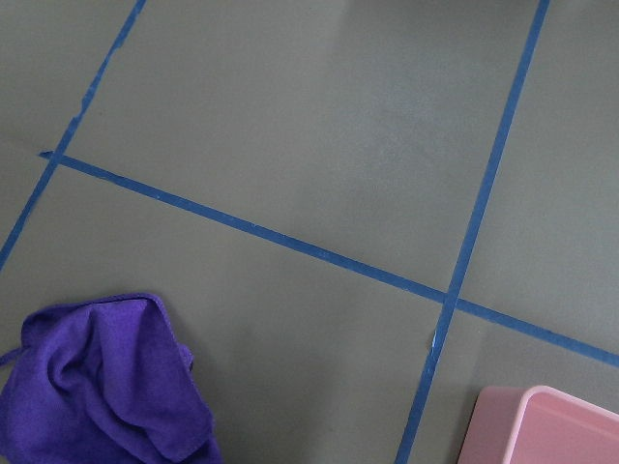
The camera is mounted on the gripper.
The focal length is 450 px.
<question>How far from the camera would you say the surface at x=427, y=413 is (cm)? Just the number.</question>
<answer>37.8</answer>
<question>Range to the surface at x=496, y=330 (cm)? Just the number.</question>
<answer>39.1</answer>
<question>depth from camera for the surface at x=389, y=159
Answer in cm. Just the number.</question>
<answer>42.9</answer>
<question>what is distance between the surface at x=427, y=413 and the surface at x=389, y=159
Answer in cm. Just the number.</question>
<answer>23.0</answer>
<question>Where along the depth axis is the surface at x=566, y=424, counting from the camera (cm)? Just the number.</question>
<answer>37.1</answer>
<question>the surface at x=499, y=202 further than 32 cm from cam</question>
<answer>yes</answer>
